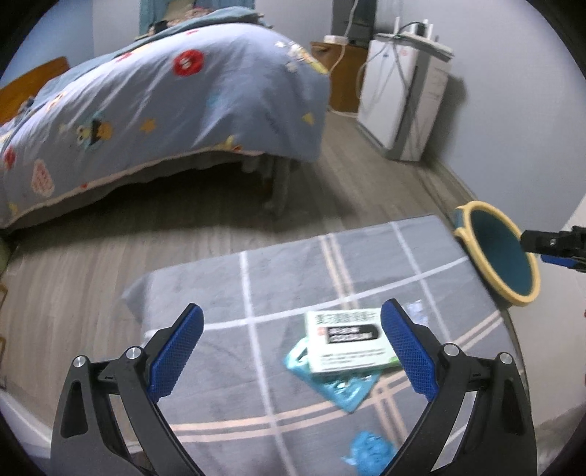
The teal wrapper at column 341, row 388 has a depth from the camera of 20 centimeters.
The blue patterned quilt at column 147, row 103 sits 39 centimeters from the camera.
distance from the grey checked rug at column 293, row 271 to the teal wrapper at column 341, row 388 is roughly 16 centimeters
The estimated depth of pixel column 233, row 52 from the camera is 37 centimeters.
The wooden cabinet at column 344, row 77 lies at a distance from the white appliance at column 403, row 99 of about 63 centimeters.
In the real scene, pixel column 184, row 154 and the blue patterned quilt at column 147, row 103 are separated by 18 centimeters, point to point.
